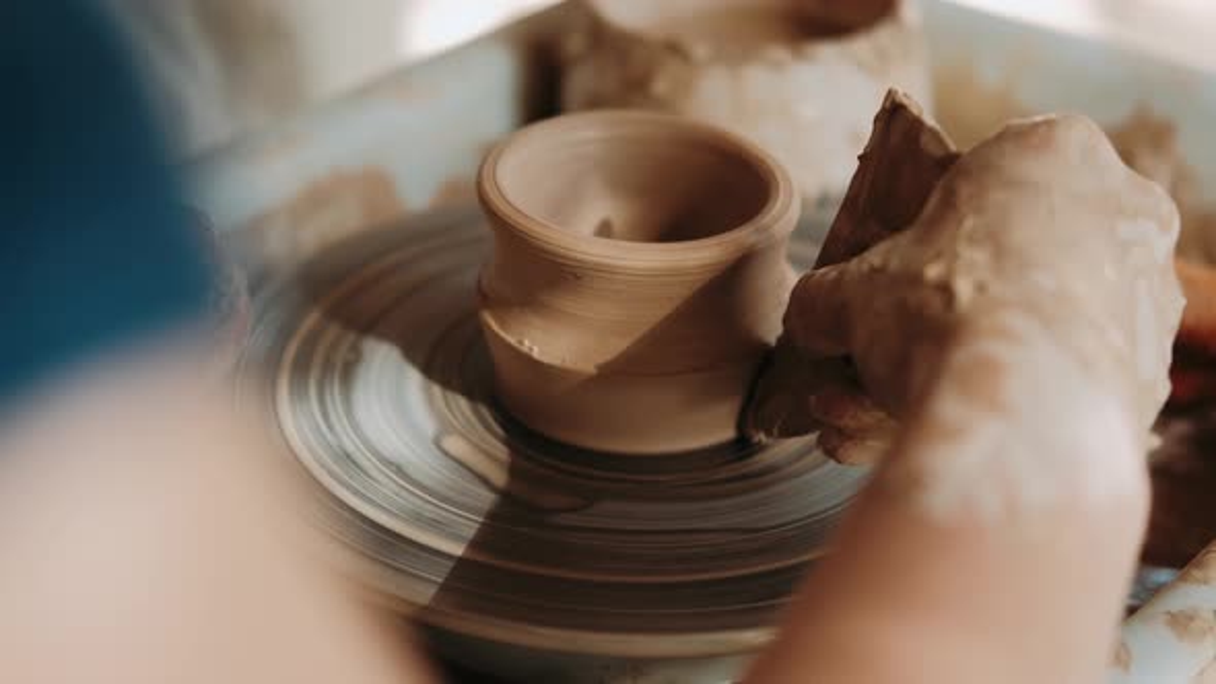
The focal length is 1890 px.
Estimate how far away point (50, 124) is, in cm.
31.7
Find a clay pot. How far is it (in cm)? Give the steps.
Location: (631, 277)
Edges: (619, 450), (648, 116)
Span in the image = √((648 - 619)² + (450 - 116)²) = 335 px
True span ≈ 10.0 cm
Distance = focal length · true span / span in the image = 1890 · 10.0 / 335 = 56.4 cm
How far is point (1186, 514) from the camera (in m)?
0.669
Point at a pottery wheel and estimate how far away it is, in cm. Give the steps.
Location: (516, 483)
Edges: (256, 322), (771, 614)
Span in the image = √((771 - 256)² + (614 - 322)²) = 592 px
True span ≈ 17.5 cm
Distance = focal length · true span / span in the image = 1890 · 17.5 / 592 = 55.9 cm
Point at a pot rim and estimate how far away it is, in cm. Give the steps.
Location: (639, 250)
Edges: (479, 180), (796, 209)
Span in the image = √((796 - 479)² + (209 - 180)²) = 318 px
True span ≈ 9.2 cm
Distance = focal length · true span / span in the image = 1890 · 9.2 / 318 = 54.7 cm
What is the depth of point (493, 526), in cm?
54.5
